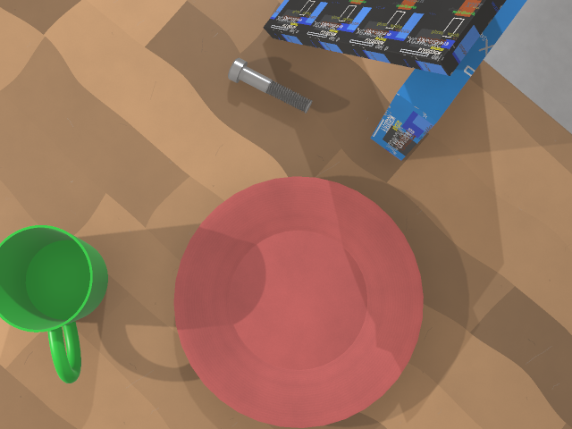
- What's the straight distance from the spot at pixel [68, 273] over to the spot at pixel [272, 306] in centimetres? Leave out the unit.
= 16.0
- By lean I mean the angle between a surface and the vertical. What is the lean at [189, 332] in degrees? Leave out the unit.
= 75
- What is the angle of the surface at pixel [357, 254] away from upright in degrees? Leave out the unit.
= 67
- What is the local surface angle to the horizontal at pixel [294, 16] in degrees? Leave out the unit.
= 48
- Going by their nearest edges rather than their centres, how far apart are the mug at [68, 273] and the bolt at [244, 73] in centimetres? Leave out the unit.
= 16.8
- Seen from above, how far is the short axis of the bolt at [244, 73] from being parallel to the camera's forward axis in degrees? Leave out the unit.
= 28
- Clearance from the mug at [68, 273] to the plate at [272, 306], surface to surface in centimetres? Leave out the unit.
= 5.3
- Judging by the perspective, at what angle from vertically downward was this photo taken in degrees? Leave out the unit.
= 6
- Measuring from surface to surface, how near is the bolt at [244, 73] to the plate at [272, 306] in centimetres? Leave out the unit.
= 5.2
